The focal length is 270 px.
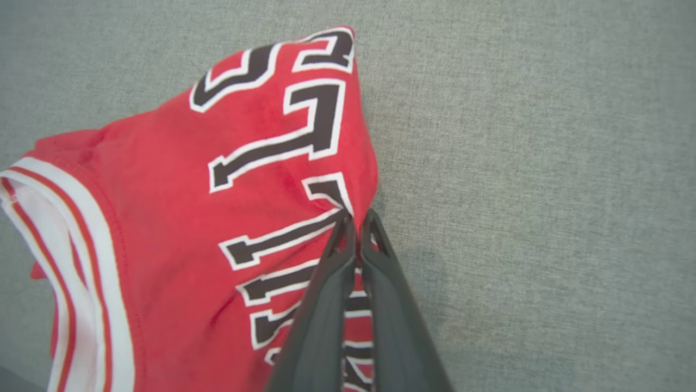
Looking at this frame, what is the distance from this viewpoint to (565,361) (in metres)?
0.124

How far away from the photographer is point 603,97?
0.450ft

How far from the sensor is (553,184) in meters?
0.133

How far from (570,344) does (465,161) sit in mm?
101

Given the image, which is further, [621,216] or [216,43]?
[216,43]

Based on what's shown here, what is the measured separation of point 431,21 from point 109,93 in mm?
216

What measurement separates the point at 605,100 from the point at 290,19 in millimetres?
186

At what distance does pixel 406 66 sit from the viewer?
0.500ft

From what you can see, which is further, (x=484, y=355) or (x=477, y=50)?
(x=477, y=50)

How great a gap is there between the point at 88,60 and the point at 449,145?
25.9 cm

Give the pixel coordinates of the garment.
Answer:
(217, 190)

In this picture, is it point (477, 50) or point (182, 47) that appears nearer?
point (477, 50)

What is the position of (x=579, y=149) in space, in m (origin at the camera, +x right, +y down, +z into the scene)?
(0.120, -0.022, 0.134)

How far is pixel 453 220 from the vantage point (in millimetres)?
137

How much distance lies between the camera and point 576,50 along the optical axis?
143 mm

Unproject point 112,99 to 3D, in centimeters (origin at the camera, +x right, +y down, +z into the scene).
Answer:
(-15.9, -6.4, 17.9)

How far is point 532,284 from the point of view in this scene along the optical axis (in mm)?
129

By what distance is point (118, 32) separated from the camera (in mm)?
190
